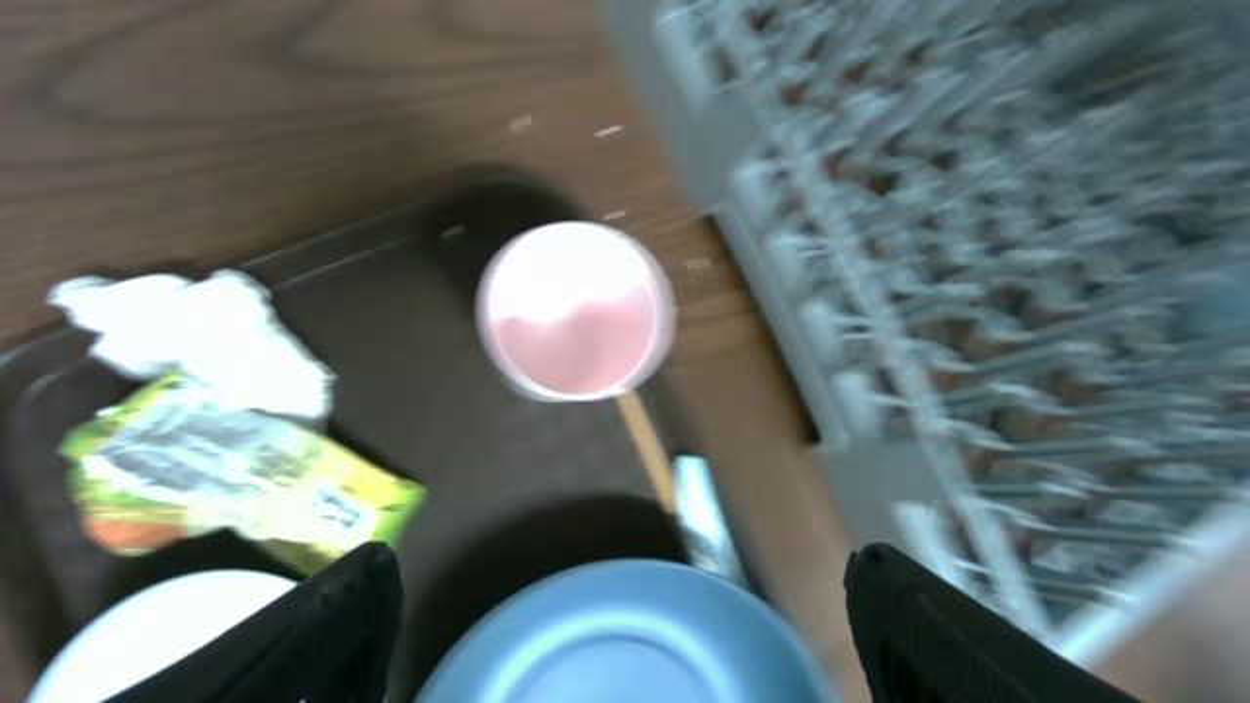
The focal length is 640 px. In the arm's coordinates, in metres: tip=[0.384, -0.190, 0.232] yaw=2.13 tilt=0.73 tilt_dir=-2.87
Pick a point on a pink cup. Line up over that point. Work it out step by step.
Pink cup: at (575, 293)
Spot straight below the gripper: (508, 527)
Error right in the picture: about 0.020 m
Error up in the picture: about 0.103 m
Picture right, in the arm's axes = (cos(yaw), sin(yaw)) = (cos(2.13), sin(2.13)) = (-0.531, 0.848)
Picture up, in the arm's axes = (-sin(yaw), cos(yaw)) = (-0.848, -0.531)
Move = error right * picture right + error up * picture up = 0.020 * (-0.531, 0.848) + 0.103 * (-0.848, -0.531) = (-0.098, -0.038) m
New position = tip + move = (0.384, -0.190) + (-0.098, -0.038) = (0.286, -0.228) m
Length of the move = sqrt((-0.098)^2 + (-0.038)^2) = 0.105 m
Already lined up (within 0.02 m)? 0.105 >= 0.02, so no
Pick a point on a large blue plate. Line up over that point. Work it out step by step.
Large blue plate: at (631, 631)
Spot straight below the gripper: (508, 527)
Error right in the picture: about 0.063 m
Error up in the picture: about -0.050 m
Picture right, in the arm's axes = (cos(yaw), sin(yaw)) = (cos(2.13), sin(2.13)) = (-0.531, 0.848)
Picture up, in the arm's axes = (-sin(yaw), cos(yaw)) = (-0.848, -0.531)
Move = error right * picture right + error up * picture up = 0.063 * (-0.531, 0.848) + (-0.050) * (-0.848, -0.531) = (0.009, 0.080) m
New position = tip + move = (0.384, -0.190) + (0.009, 0.080) = (0.393, -0.110) m
Length of the move = sqrt(0.009^2 + 0.080^2) = 0.081 m
Already lined up (within 0.02 m)? 0.081 >= 0.02, so no
